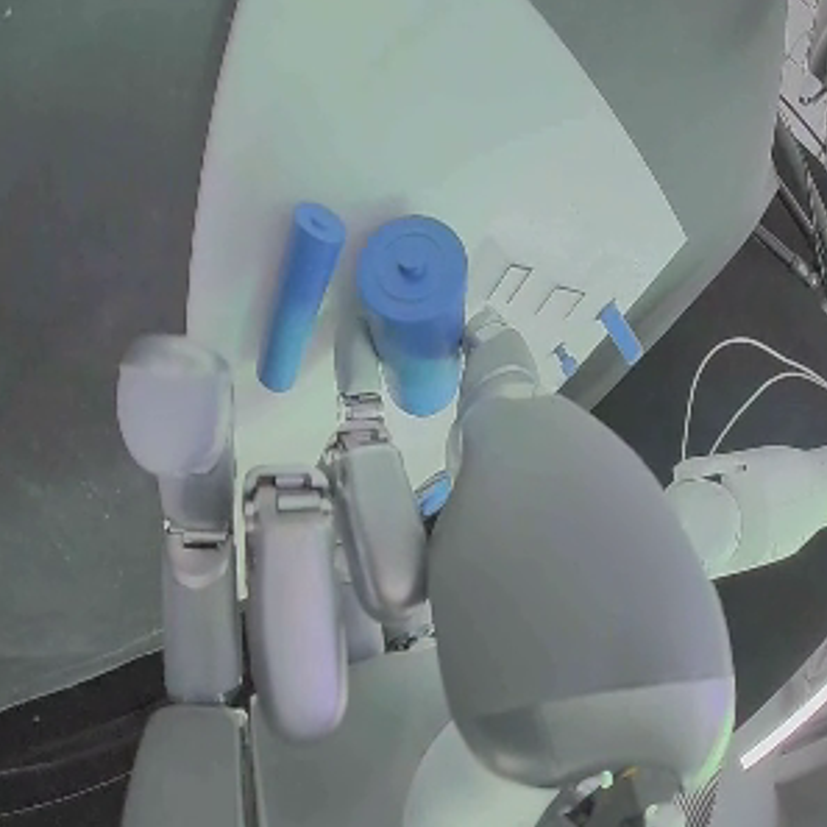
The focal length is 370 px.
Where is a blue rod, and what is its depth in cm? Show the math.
Pixel: (302, 296)
Edges: (278, 390), (324, 206)
Size in pixels = sqrt((324 - 278)^2 + (390 - 206)^2) = 190 px
True size: about 4.8 cm
Distance from the camera = focal length * true size / size in pixels = 370 * 4.8 / 190 = 9.3 cm
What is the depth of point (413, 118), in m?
0.088
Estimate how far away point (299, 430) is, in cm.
16.8
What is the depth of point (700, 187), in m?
0.232
